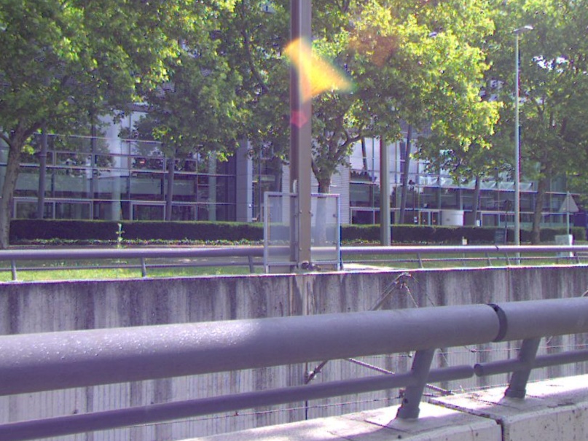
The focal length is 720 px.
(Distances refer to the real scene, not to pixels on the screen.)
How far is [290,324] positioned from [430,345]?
328 cm

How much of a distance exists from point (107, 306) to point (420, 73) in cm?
1746

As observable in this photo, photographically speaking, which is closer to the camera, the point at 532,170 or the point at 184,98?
the point at 184,98

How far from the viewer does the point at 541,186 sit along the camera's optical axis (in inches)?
1578

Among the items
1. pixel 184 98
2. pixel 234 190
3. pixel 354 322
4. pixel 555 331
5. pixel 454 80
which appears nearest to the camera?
pixel 354 322

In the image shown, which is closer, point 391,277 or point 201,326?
point 201,326

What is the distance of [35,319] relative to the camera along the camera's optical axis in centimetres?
932

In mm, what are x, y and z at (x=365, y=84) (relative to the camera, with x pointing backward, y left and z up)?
(-25868, -2458, 4629)

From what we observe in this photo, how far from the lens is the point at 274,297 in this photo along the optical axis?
11.7 meters

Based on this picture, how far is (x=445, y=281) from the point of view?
14099mm

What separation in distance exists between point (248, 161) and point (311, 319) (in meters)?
39.6

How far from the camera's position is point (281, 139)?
95.9 feet

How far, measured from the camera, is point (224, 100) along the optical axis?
23.3m

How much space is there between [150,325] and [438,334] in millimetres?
6064

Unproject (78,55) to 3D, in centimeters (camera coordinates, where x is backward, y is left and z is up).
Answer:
(-1831, 569, 417)

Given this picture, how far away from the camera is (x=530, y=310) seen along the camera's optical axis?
51.2ft

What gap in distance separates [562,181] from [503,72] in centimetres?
735

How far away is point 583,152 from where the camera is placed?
138 feet

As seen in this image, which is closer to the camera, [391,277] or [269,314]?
[269,314]

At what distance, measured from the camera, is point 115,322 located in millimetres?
10032

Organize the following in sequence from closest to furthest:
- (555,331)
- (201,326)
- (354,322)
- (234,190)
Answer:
1. (201,326)
2. (354,322)
3. (555,331)
4. (234,190)

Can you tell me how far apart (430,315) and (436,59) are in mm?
13280

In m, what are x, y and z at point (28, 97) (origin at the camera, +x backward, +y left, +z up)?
(-19.29, 7.41, 3.31)
